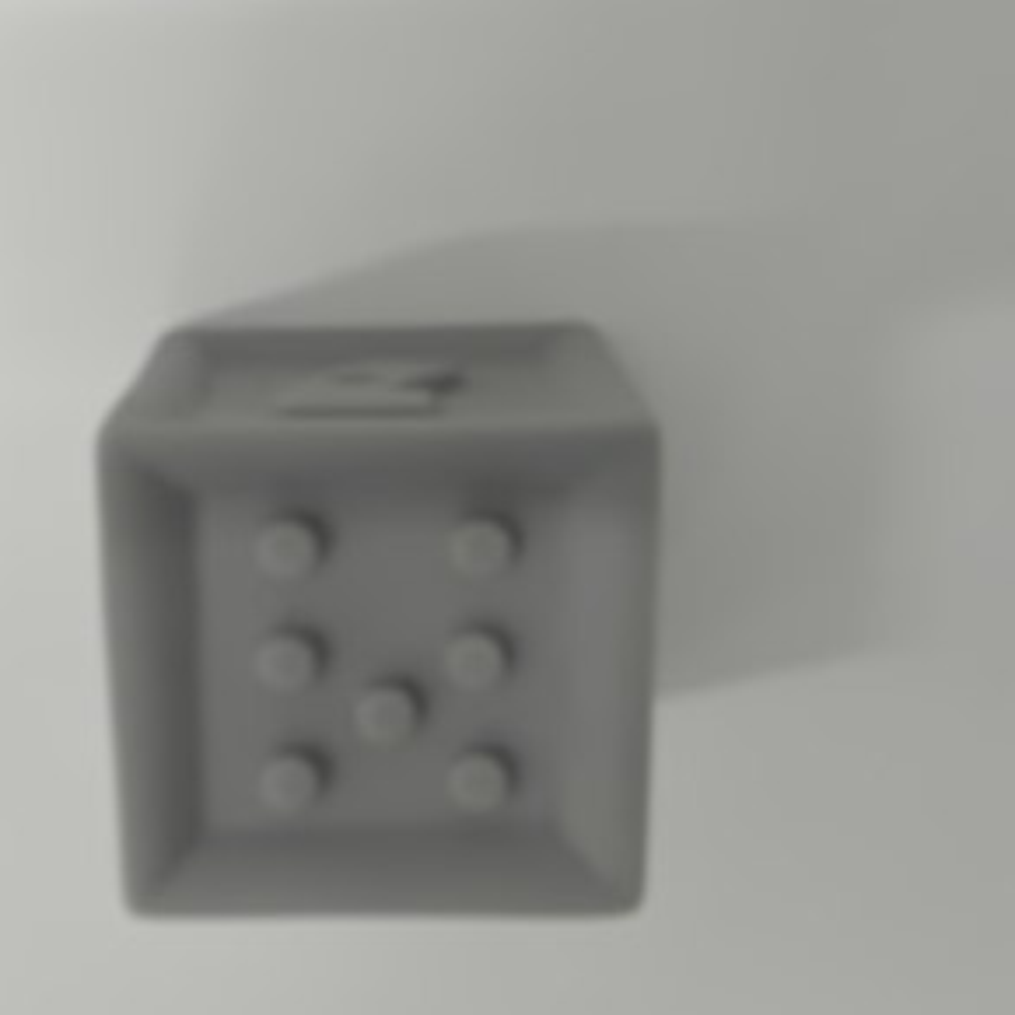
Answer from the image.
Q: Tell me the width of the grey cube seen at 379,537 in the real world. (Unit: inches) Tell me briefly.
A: The real width of the grey cube seen at 379,537 is roughly 2.1in.
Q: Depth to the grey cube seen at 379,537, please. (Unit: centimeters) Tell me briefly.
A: From where the picture was taken, the grey cube seen at 379,537 is about 17.7cm away.
